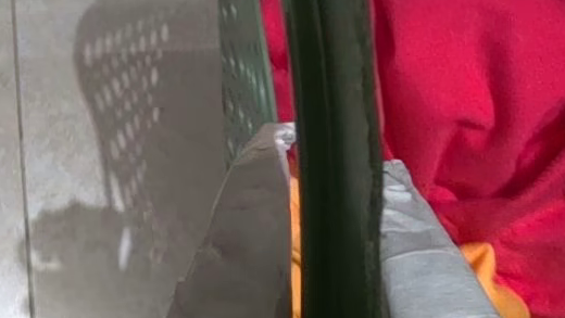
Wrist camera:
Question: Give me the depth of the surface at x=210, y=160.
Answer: Approx. 0.77 meters

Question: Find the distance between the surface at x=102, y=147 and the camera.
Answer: Approx. 0.75 meters

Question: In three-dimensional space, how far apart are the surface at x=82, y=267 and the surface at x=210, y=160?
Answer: Approx. 0.18 meters

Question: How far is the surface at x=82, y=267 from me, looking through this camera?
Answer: Approx. 0.71 meters

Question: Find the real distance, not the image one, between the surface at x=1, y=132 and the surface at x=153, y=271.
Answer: Approx. 0.22 meters

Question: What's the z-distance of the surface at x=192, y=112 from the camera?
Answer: Approx. 0.78 meters

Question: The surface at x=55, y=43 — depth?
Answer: Approx. 0.77 meters

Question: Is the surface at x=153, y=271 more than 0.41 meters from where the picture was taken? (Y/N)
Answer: Y

